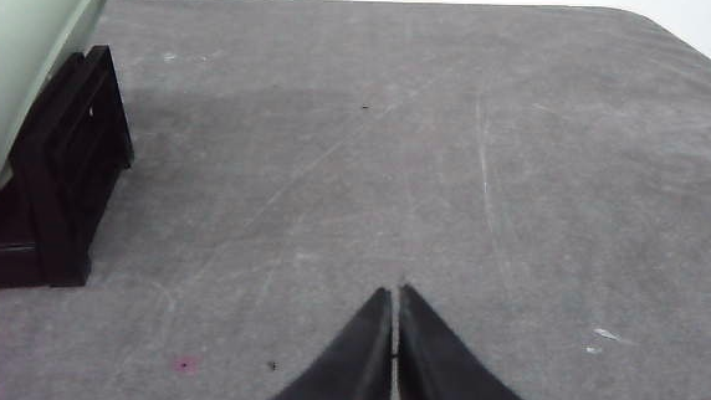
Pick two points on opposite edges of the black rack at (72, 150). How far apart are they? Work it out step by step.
Real span ≈ 13.4 cm
Opposite edges: (20, 286), (109, 53)
Span in pixels = √((109 − 20)² + (286 − 53)²) = 249 px
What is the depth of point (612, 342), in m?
0.27
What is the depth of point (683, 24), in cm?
73.5
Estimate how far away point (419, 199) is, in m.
0.36
